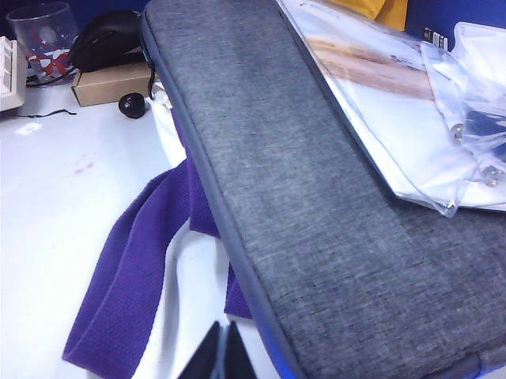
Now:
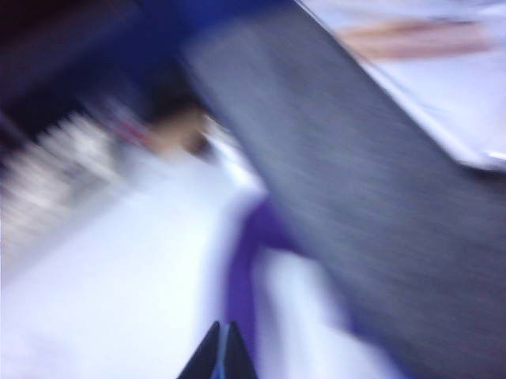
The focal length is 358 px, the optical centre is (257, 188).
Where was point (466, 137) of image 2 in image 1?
[403, 173]
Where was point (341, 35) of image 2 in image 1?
[310, 42]
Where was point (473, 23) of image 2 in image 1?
[426, 73]
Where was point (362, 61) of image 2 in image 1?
[323, 72]
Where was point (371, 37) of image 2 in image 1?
[336, 53]
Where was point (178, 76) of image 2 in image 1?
[127, 22]
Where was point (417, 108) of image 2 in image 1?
[365, 133]
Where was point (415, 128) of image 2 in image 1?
[355, 151]
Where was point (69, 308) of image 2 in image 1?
out of view
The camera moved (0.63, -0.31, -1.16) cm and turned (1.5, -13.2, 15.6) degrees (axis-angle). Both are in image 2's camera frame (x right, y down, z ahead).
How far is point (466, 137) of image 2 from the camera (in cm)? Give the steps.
Same point in image 1: (403, 173)
Lens distortion: small
Without the rotation = (403, 173) rotated by (-1.5, 13.2, -15.6) degrees = (500, 125)
Disparity in x = 500 - 466 = 34 px
Pixels from centre = 500 - 257 = 243 px
Depth = (focal length × move right - pixels from centre × move ahead) / disparity = (358 × 0.63 - 243 × (-1.16)) / 34 = (225.54 - (-281.88)) / 34 = 507.42 / 34 = 14.9 cm
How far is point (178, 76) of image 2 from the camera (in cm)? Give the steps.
Same point in image 1: (127, 22)
Lens distortion: small
Without the rotation = (127, 22) rotated by (-1.5, 13.2, -15.6) degrees = (180, 71)
Disparity in y = 71 - 76 = -5 px, too small to triangulate
Depth ≈ 48.9 cm
